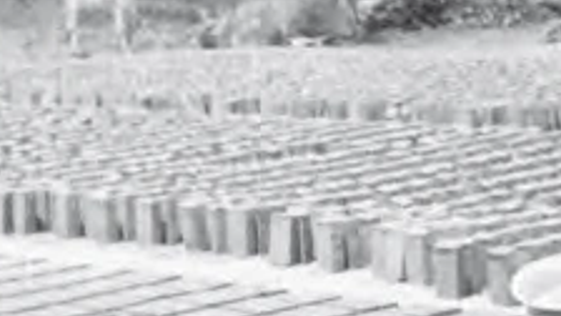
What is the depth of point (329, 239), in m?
7.521
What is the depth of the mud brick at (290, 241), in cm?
768.0
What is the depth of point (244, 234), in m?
7.918
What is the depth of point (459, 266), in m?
6.895
